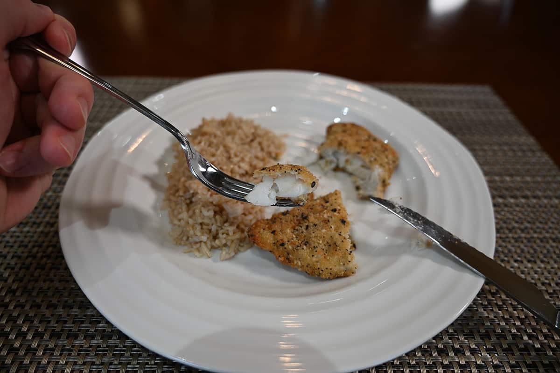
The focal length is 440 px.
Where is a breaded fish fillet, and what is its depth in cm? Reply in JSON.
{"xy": [310, 237], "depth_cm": 25.6}
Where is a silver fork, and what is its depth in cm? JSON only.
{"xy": [189, 151], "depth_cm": 26.0}
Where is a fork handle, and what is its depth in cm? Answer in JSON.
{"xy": [97, 81], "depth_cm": 22.6}
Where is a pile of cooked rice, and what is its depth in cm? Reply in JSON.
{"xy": [207, 205], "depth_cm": 27.6}
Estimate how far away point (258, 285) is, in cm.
25.0
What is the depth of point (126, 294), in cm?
22.2
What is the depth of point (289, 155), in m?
0.340
